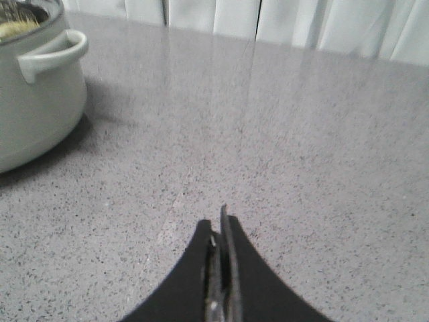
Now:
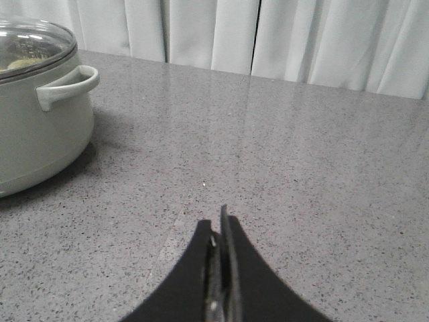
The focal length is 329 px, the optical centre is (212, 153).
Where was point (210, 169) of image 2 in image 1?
[212, 145]
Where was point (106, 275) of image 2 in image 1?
[101, 261]
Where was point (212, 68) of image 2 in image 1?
[215, 31]
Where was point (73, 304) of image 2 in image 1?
[66, 292]
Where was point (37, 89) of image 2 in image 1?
[19, 59]
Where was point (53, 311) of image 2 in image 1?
[46, 300]
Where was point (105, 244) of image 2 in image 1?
[100, 227]
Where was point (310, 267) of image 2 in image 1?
[316, 252]
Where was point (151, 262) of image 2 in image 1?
[149, 247]
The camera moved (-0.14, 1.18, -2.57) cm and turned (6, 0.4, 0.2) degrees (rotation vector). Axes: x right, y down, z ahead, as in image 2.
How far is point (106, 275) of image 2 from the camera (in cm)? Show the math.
Same point in image 1: (101, 261)
Lens distortion: small
Corrected for the turn = (101, 261) rotated by (-6, -0.4, -0.2) degrees = (94, 301)
Parallax in y = 301 - 275 = 26 px
Pixels from centre = 301 - 153 = 148 px
Depth = (focal length * move down - pixels from centre * move ahead) / parallax = (329 * 1.18 - 148 * (-2.57)) / 26 = (388.22 - (-380.36)) / 26 = 768.58 / 26 = 29.6 cm
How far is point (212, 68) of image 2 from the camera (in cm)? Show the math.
Same point in image 1: (215, 31)
Lens distortion: small
Corrected for the turn = (215, 31) rotated by (-6, -0.4, -0.2) degrees = (212, 69)
Parallax in y = 69 - 68 = 1 px, too small to triangulate
Depth by eye: about 75.1 cm
